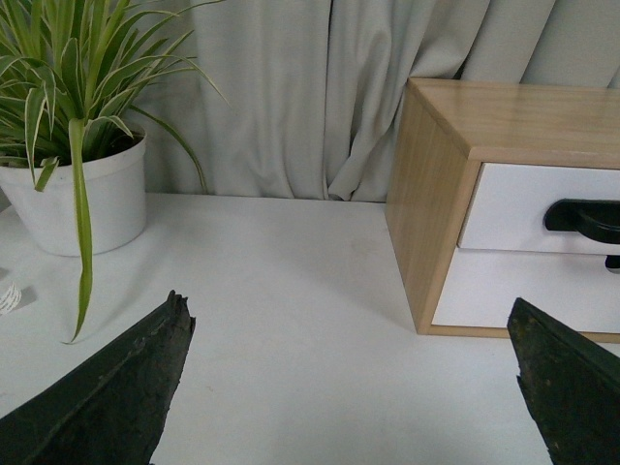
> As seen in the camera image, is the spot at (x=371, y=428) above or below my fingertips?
The spot at (x=371, y=428) appears below the fingertips in the camera image.
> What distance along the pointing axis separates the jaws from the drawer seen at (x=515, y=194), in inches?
8.0 inches.
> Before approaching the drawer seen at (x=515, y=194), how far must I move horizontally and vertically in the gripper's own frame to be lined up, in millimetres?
It's 154 millimetres to the right and 52 millimetres down.
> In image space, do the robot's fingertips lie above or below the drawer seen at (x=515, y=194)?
In the picture, the robot's fingertips are below the drawer seen at (x=515, y=194).
